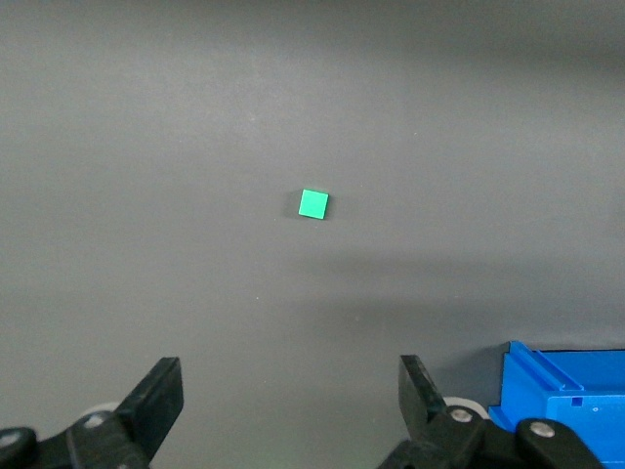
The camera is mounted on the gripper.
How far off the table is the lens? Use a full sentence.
The lens's height over the table is 56 centimeters.
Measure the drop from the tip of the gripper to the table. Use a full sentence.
To bring its tips level with the table, the hand must descend 41 centimeters.
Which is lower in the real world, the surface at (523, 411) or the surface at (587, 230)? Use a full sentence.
Of the surface at (523, 411) and the surface at (587, 230), the surface at (587, 230) is lower.
